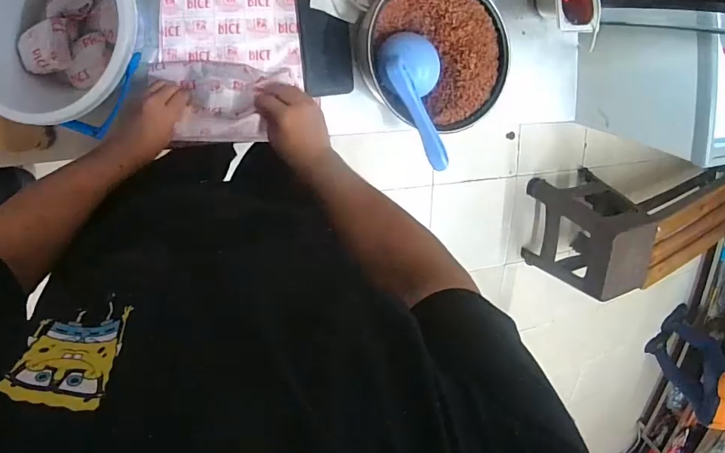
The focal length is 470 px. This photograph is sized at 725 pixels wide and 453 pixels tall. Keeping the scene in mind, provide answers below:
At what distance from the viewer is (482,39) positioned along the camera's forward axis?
2.135 ft

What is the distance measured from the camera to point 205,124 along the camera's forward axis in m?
0.666

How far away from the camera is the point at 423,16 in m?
0.619

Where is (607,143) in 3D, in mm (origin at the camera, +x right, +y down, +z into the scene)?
(1091, -320, 1814)

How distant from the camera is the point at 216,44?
64.7cm

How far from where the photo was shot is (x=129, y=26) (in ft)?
1.347

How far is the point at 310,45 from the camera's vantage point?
687 millimetres

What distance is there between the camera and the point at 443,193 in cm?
180.6

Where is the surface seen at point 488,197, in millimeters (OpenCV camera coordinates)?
(523, -108, 1875)

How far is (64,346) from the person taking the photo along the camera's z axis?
22.5 cm

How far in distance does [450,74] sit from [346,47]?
17.1 cm

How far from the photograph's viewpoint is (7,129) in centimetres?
55.9

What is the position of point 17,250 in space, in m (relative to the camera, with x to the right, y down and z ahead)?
(-0.337, 0.032, 0.369)
